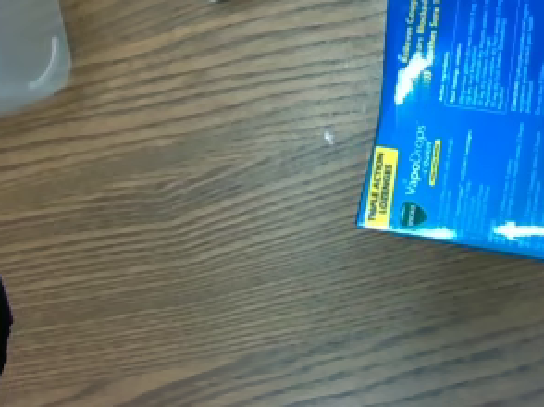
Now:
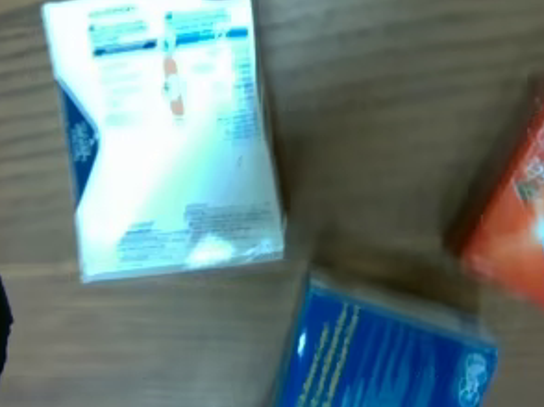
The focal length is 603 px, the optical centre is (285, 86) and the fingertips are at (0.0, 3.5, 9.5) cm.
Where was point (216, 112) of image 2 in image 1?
out of view
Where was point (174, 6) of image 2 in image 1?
out of view
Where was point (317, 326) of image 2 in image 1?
[405, 2]
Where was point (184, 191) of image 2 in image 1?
out of view
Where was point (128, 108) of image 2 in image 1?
out of view
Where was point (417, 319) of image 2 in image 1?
out of view
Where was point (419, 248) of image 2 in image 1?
out of view
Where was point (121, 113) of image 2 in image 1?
out of view
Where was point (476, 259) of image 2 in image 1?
out of view
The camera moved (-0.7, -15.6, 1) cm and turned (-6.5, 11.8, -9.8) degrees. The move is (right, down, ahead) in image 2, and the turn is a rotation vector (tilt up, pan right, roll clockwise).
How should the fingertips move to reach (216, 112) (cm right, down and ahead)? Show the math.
Same point in image 1: out of view, so can't triangulate
Depth by eye ≈ 22.5 cm
Right of the camera = (x − centre x) × depth / focal length = (216 − 285) × 22.5 / 603 = -2.6 cm
Down from the camera = (y − centre y) × depth / focal length = (112 − 86) × 22.5 / 603 = 1.0 cm
From the fingertips = (right, down, depth) − fingertips = (-2.6, 1.0, 22.5) − (0.0, 3.5, 9.5) = (-2.6, -2.5, 13.0) cm
Would the fingertips close on that exact spot? no
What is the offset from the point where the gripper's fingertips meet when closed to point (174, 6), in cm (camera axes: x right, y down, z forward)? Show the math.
Same point in image 1: out of view, so can't triangulate
Depth by eye ≈ 22.4 cm
Right of the camera = (x − centre x) × depth / focal length = (174 − 285) × 22.4 / 603 = -4.1 cm
Down from the camera = (y − centre y) × depth / focal length = (6 − 86) × 22.4 / 603 = -3.0 cm
From the fingertips = (right, down, depth) − fingertips = (-4.1, -3.0, 22.4) − (0.0, 3.5, 9.5) = (-4.1, -6.5, 12.9) cm
Would the fingertips close on that exact spot? no
